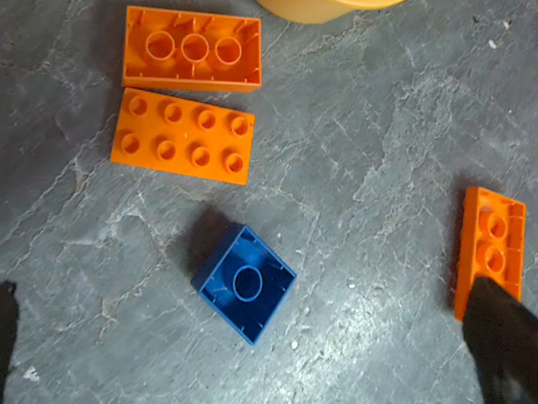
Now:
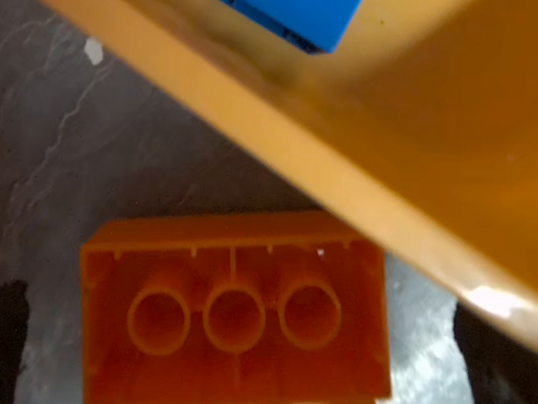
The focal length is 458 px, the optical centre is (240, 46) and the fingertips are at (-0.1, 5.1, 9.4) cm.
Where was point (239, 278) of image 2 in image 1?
[198, 32]
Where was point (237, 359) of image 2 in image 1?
[194, 66]
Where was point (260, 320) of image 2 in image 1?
[206, 51]
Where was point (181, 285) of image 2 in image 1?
[171, 31]
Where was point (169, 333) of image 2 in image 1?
[164, 52]
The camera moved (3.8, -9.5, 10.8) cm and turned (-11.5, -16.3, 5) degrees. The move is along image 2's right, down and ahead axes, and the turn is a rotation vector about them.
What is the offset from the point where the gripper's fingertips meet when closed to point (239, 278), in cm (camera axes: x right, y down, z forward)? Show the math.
In image 1: (198, 32)
Lens distortion: small
Without the rotation = (198, 32) rotated by (11.5, 16.3, -5) degrees = (325, -65)
Parallax in y = -65 - 278 = -343 px
Pixels from centre = -65 - 46 = -111 px
Depth = (focal length × move down - pixels from centre × move ahead) / parallax = (458 × (-9.5) - (-111) × 10.8) / (-343) = (-4351 - (-1198.8)) / (-343) = -3152.2 / (-343) = 9.2 cm
Right of the camera ≈ 0.0 cm
Down from the camera ≈ 4.4 cm
From the fingertips = (right, down, depth) - fingertips = (0.0, 4.4, 9.2) - (-0.1, 5.1, 9.4) = (0.1, -0.7, -0.2) cm
Between the fingers? yes
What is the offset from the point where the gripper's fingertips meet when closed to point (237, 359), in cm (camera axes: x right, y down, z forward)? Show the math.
In image 1: (194, 66)
Lens distortion: small
Without the rotation = (194, 66) rotated by (11.5, 16.3, -5) degrees = (324, -29)
Parallax in y = -29 - 359 = -388 px
Pixels from centre = -29 - 46 = -75 px
Depth = (focal length × move down - pixels from centre × move ahead) / parallax = (458 × (-9.5) - (-75) × 10.8) / (-388) = (-4351 - (-810)) / (-388) = -3541 / (-388) = 9.1 cm
Right of the camera ≈ -0.1 cm
Down from the camera ≈ 5.8 cm
From the fingertips = (right, down, depth) - fingertips = (-0.1, 5.8, 9.1) - (-0.1, 5.1, 9.4) = (0.0, 0.7, -0.3) cm
Between the fingers? yes
